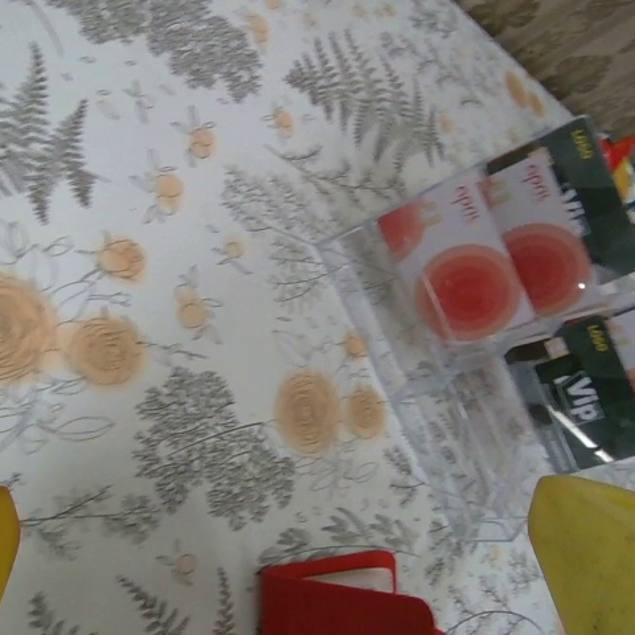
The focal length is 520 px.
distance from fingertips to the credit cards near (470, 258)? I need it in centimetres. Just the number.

22.2

